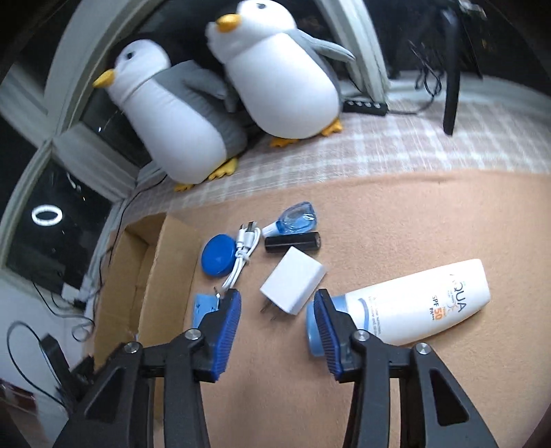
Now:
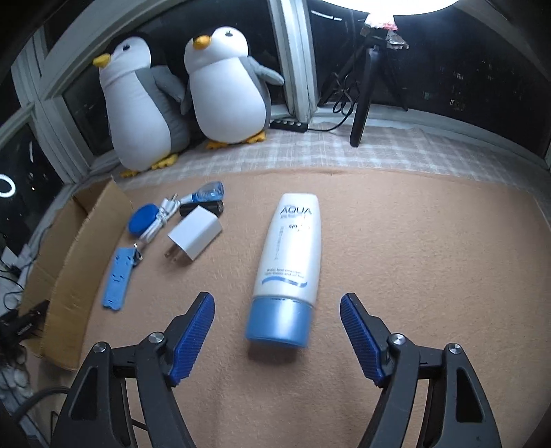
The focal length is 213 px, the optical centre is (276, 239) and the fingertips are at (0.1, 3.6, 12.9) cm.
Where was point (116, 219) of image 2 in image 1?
[184, 258]
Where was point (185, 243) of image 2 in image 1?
[286, 304]
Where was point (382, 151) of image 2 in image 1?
[478, 140]
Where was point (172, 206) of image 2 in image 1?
[252, 238]
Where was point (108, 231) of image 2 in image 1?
[180, 274]
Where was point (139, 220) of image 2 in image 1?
[214, 258]
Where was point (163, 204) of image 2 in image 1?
[240, 237]
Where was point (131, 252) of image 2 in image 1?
[214, 302]
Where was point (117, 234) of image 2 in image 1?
[190, 273]
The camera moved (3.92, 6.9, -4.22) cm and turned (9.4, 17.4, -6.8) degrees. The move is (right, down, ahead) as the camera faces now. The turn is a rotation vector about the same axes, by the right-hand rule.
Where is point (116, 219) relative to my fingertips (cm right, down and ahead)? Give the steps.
Same point in image 1: (184, 258)
Lens distortion: too large to triangulate
Estimated depth ≈ 23.0 cm
Right of the camera ≈ -22.0 cm
Down from the camera ≈ -2.8 cm
Offset = (right, down, depth) - fingertips = (-22.0, -2.8, 23.0) - (0.1, 3.6, 12.9) = (-22.1, -6.4, 10.1) cm
If I closed now, would that point be between the fingertips? no
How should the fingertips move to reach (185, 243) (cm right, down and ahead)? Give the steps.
Same point in image 1: (286, 304)
Lens distortion: small
With the camera's turn undone = (286, 304) rotated by (-9.4, -17.4, 6.8) degrees = (207, 345)
Shift in y = 345 - 243 = 102 px
Pixels from centre = 345 - 239 = 106 px
Depth = (focal length * move down - pixels from centre * move ahead) / shift = (213 * 6.9 - 106 * (-4.22)) / 102 = (1469.7 - (-447.32)) / 102 = 1917.02 / 102 = 18.8 cm
Right of the camera ≈ -8.6 cm
Down from the camera ≈ 0.4 cm
Offset = (right, down, depth) - fingertips = (-8.6, 0.4, 18.8) - (0.1, 3.6, 12.9) = (-8.7, -3.2, 5.9) cm
If I closed now, would that point be between the fingertips? no
